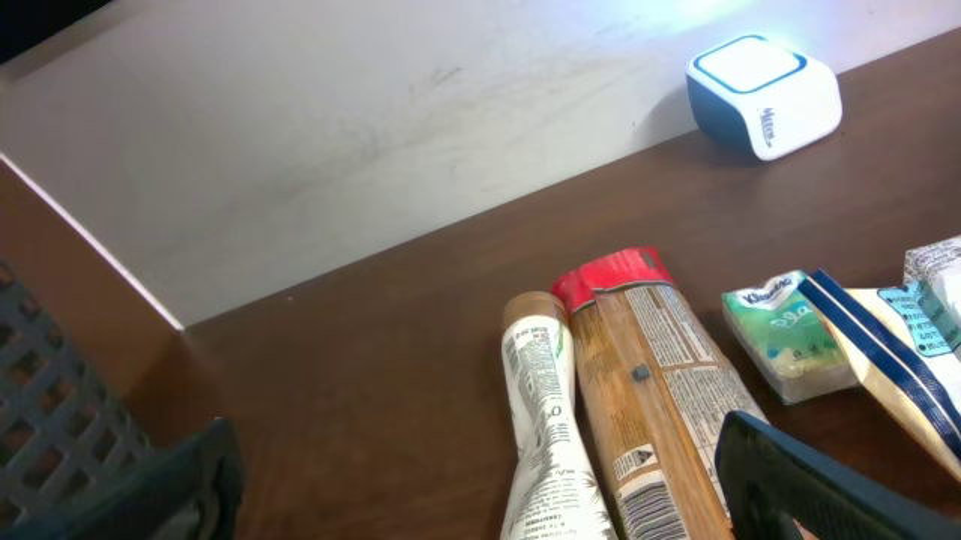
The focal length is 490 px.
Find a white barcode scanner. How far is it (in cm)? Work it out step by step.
Pixel: (762, 90)
Edges: (687, 66), (833, 129)
Size in the image = sqrt((833 - 687)**2 + (129 - 66)**2) = 159 px
Physical size ~ 14.8 cm
Distance from the camera = focal length * physical size / size in the image = 490 * 14.8 / 159 = 45.6 cm
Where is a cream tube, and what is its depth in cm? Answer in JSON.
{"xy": [556, 503], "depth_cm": 22.0}
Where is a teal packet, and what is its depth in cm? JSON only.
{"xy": [786, 338], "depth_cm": 26.0}
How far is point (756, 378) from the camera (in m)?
0.277
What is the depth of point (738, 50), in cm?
49.1
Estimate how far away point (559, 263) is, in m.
0.463
